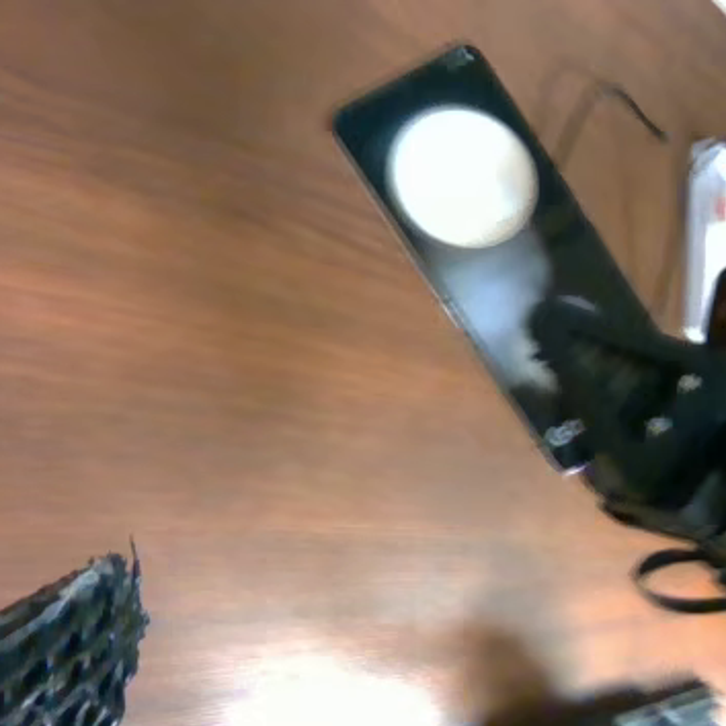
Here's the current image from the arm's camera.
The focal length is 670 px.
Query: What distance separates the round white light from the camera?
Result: 250 mm
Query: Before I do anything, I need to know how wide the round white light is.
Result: 56 mm
